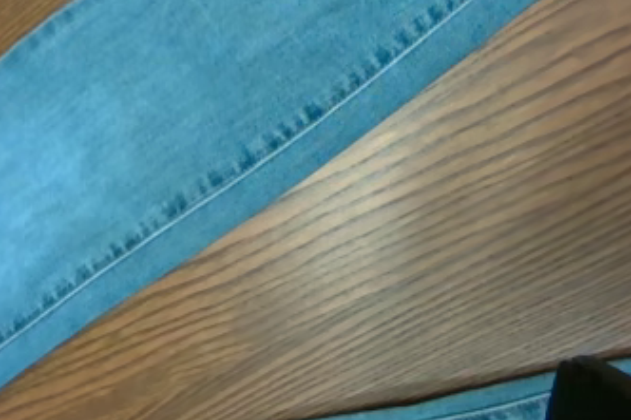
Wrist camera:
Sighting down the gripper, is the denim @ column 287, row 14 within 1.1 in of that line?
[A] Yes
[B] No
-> [A] Yes
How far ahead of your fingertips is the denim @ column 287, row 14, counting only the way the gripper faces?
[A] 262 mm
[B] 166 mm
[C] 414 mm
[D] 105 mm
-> [A] 262 mm
